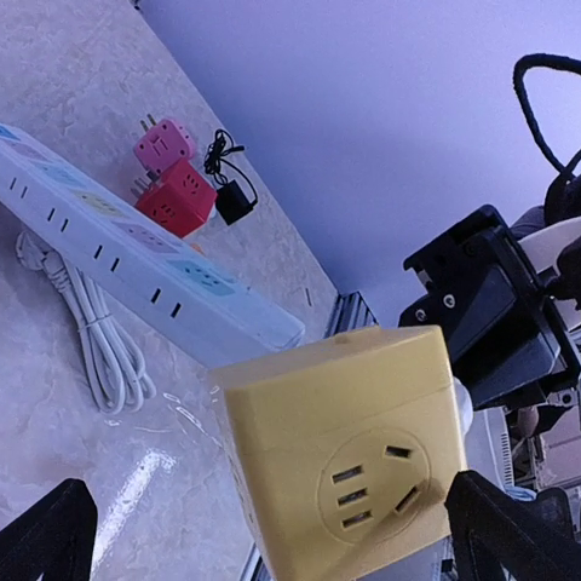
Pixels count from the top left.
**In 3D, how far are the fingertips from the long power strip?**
4.7 inches.

